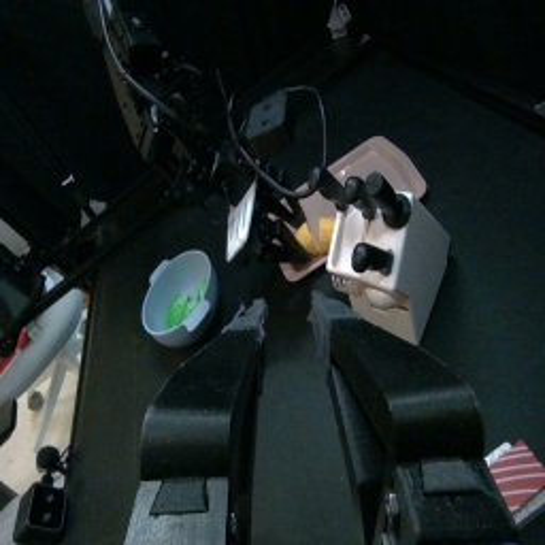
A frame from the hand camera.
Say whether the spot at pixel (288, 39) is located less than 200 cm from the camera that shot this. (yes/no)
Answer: Yes
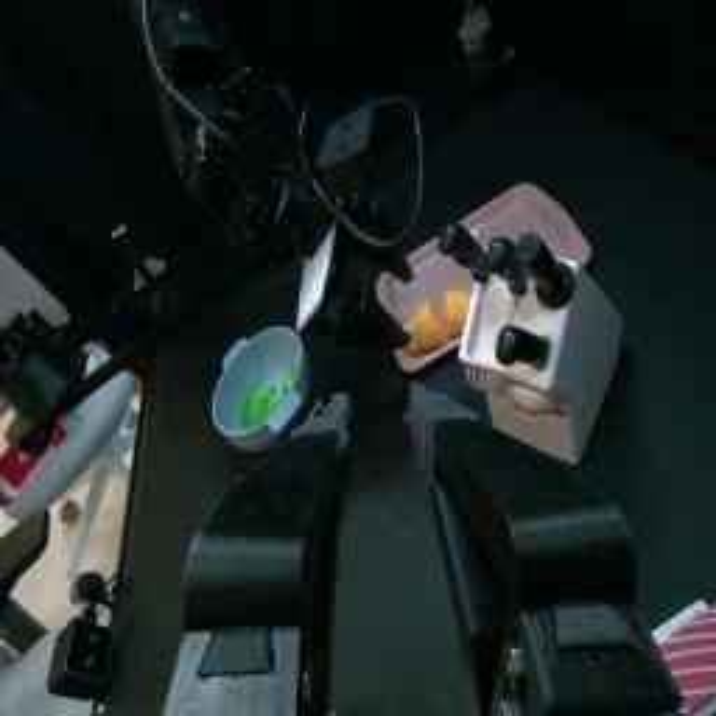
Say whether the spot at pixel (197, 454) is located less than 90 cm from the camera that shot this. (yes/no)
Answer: Yes
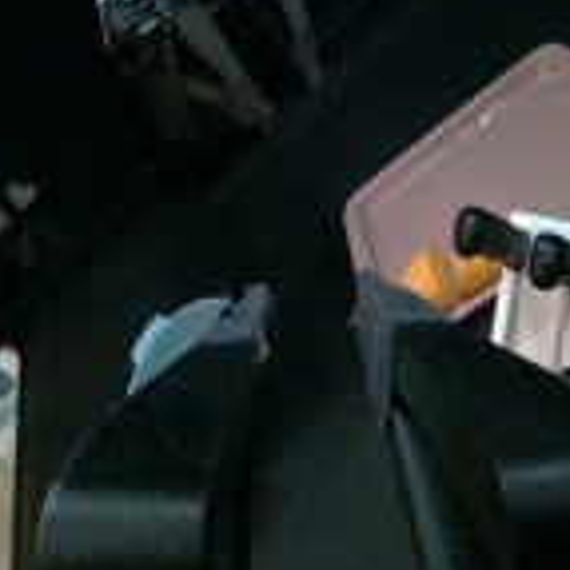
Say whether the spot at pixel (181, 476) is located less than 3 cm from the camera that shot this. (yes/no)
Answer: No
